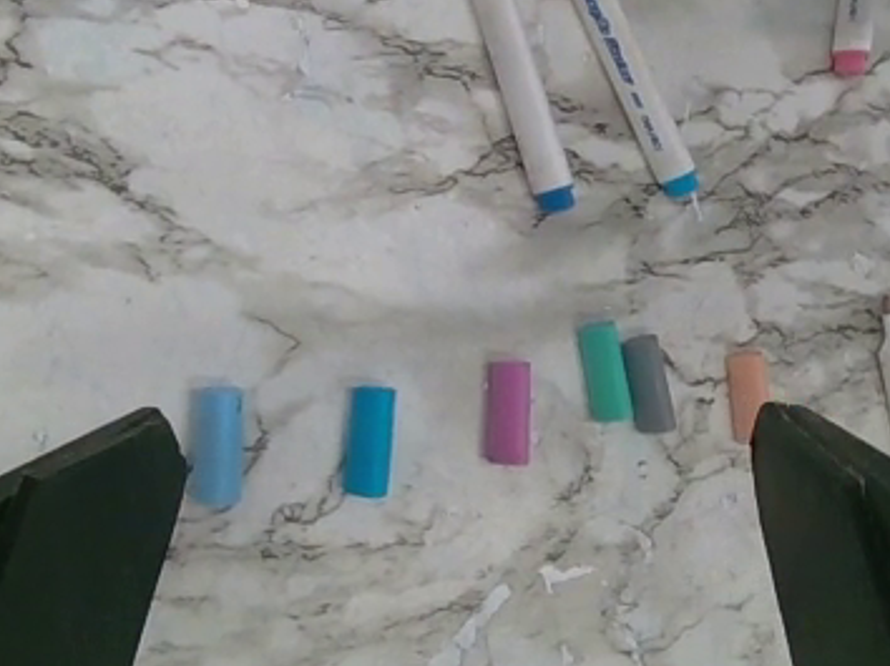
Operator: How far does the TCP still need to travel forward to reach the level of the white pen seen at (499,21)?
Robot: 16.9 centimetres
Operator: Looking at the image, how far left or right of the fingertips is the pink pen cap seen at (506,443)?
Robot: Right: 0.6 centimetres
Operator: Range to the blue cap seen at (370,418)?
Robot: 27.6 centimetres
Operator: Side offset from my fingertips to the white pen seen at (499,21)?
Robot: Right: 0.5 centimetres
Operator: How far ahead of your fingertips is the pink pen cap seen at (506,443), counting only the way the gripper faces?
Robot: 7.4 centimetres
